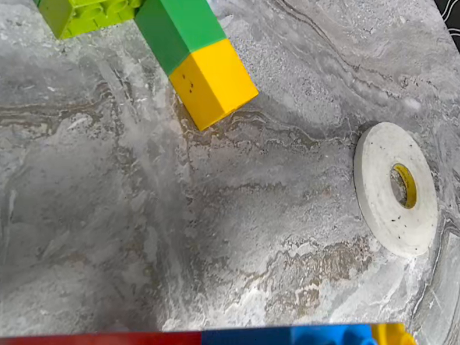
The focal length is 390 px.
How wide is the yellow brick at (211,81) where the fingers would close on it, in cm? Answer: 4.2 cm
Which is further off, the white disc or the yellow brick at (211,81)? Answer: the white disc
